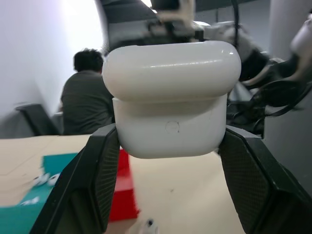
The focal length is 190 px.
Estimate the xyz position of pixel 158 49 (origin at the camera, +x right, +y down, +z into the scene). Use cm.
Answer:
(0.2, -2.7, 7.5)

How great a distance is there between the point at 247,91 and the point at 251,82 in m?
0.023

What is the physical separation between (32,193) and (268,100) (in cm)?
41.8

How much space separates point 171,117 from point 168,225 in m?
0.179

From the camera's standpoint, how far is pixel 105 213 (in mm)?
70

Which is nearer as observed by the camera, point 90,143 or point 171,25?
point 90,143

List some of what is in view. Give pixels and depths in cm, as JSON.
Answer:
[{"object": "case", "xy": [170, 117], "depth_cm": 8.4}]

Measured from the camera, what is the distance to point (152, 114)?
85 millimetres

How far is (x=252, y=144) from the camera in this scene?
0.071 meters

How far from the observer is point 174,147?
0.087 metres

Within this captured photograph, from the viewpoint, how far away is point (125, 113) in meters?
0.087

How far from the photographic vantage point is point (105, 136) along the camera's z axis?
8.2cm

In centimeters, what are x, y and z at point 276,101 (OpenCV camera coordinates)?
(21.5, -2.8, 32.7)

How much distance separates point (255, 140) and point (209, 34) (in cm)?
25.3

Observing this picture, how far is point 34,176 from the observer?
13.96 inches

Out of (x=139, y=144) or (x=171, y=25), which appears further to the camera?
(x=171, y=25)

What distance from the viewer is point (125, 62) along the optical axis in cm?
7.3

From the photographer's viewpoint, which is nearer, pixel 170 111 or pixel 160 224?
pixel 170 111
